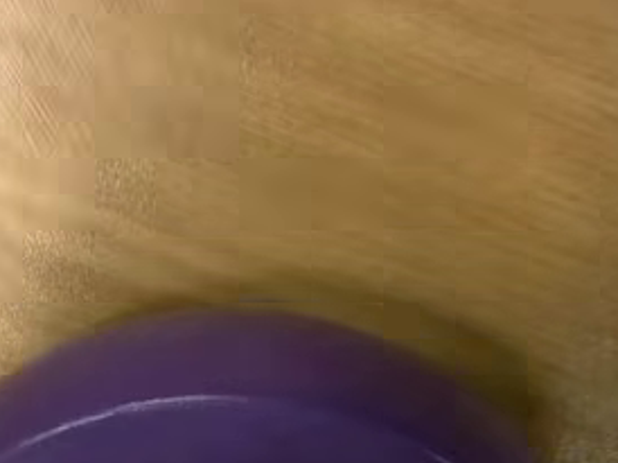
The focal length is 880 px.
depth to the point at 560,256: 98 millimetres
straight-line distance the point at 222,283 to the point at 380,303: 18 millimetres
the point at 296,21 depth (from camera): 90 millimetres
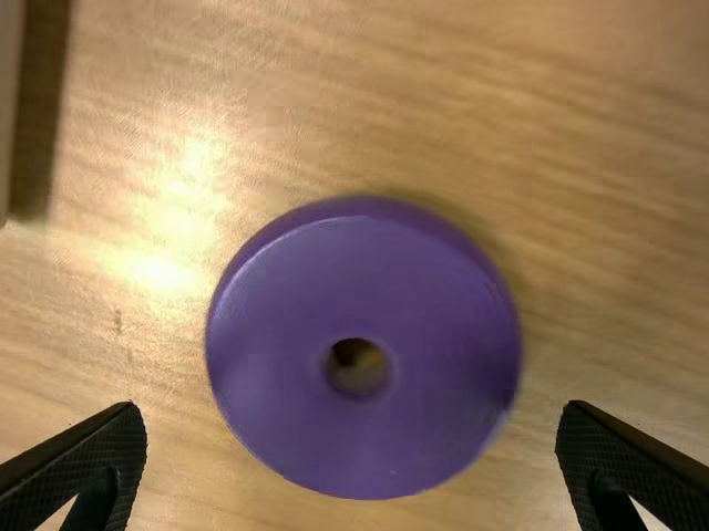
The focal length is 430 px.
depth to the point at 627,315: 110 millimetres
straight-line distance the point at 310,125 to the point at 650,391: 114 millimetres
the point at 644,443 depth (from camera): 70 millimetres
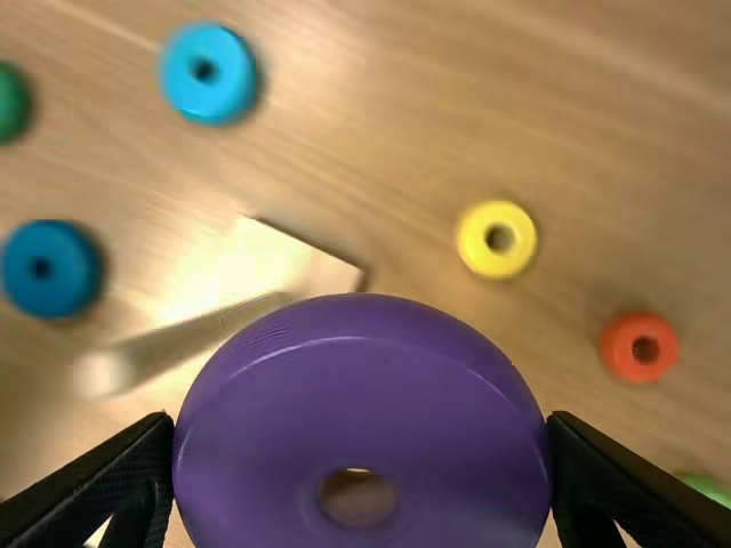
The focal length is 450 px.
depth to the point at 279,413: 79 millimetres
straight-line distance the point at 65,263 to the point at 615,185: 361 millimetres
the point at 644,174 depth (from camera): 279 millimetres
